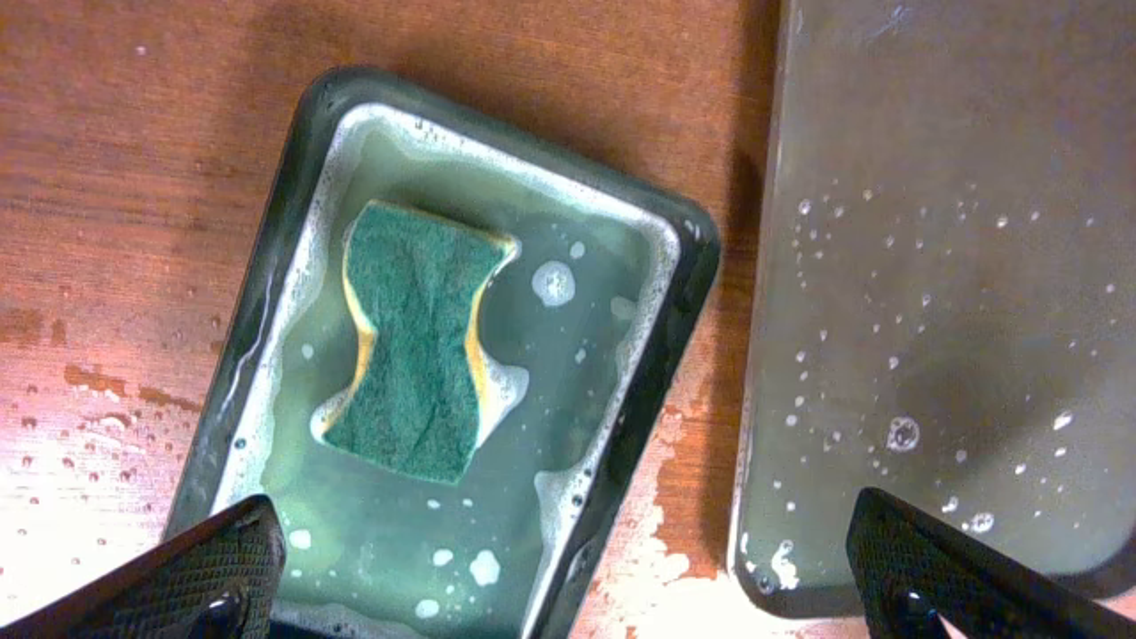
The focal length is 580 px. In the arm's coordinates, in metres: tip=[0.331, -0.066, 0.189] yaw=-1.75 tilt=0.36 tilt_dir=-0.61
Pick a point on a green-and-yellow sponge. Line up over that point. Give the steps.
Green-and-yellow sponge: at (418, 338)
Going straight down, the gripper lands at: (511, 339)
Error right in the picture ≈ -0.042 m
Error up in the picture ≈ 0.006 m
Picture right, in the arm's axes = (cos(yaw), sin(yaw)) = (cos(-1.75), sin(-1.75)) = (-0.178, -0.984)
Picture up, in the arm's axes = (-sin(yaw), cos(yaw)) = (0.984, -0.178)
Move = error right × picture right + error up × picture up = -0.042 × (-0.178, -0.984) + 0.006 × (0.984, -0.178) = (0.013, 0.040) m
Target = tip + move = (0.331, -0.066) + (0.013, 0.040) = (0.344, -0.026) m
Distance to move = √(0.013² + 0.040²) = 0.042 m
Lined up before the move (within 0.02 m)? 0.042 ≥ 0.02, so no
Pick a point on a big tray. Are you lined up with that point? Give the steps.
Big tray: at (961, 267)
Going straight down, the gripper lands at: (511, 339)
Error right in the picture ≈ 0.255 m
Error up in the picture ≈ 0.037 m
Picture right, in the arm's axes = (cos(yaw), sin(yaw)) = (cos(-1.75), sin(-1.75)) = (-0.178, -0.984)
Picture up, in the arm's axes = (-sin(yaw), cos(yaw)) = (0.984, -0.178)
Move = error right × picture right + error up × picture up = 0.255 × (-0.178, -0.984) + 0.037 × (0.984, -0.178) = (-0.009, -0.258) m
Target = tip + move = (0.331, -0.066) + (-0.009, -0.258) = (0.322, -0.324) m
Distance to move = √((-0.009)² + (-0.258)²) = 0.258 m
Lined up (within 0.02 m)? 0.258 ≥ 0.02, so no
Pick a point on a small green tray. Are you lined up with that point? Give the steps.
Small green tray: at (267, 355)
Going straight down, the gripper lands at: (511, 339)
Error right in the picture ≈ -0.114 m
Error up in the picture ≈ -0.005 m
Picture right, in the arm's axes = (cos(yaw), sin(yaw)) = (cos(-1.75), sin(-1.75)) = (-0.178, -0.984)
Picture up, in the arm's axes = (-sin(yaw), cos(yaw)) = (0.984, -0.178)
Move = error right × picture right + error up × picture up = -0.114 × (-0.178, -0.984) + (-0.005) × (0.984, -0.178) = (0.015, 0.113) m
Target = tip + move = (0.331, -0.066) + (0.015, 0.113) = (0.346, 0.047) m
Distance to move = √(0.015² + 0.113²) = 0.114 m
Lined up (within 0.02 m)? 0.114 ≥ 0.02, so no
